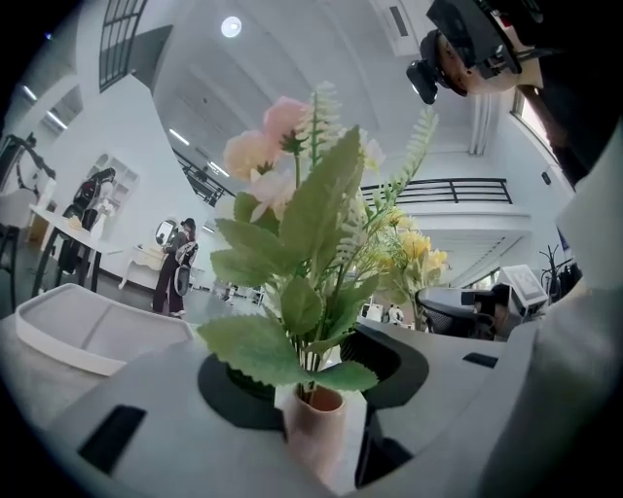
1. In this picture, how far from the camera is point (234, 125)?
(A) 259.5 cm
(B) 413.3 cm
B
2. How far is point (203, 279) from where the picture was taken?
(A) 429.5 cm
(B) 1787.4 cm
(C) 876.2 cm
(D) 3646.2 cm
A
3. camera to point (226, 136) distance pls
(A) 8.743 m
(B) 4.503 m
B
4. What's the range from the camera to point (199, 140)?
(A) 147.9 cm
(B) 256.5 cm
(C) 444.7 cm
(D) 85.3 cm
C
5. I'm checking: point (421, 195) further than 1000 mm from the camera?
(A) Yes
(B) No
A
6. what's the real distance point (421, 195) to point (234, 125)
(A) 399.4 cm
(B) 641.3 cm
B
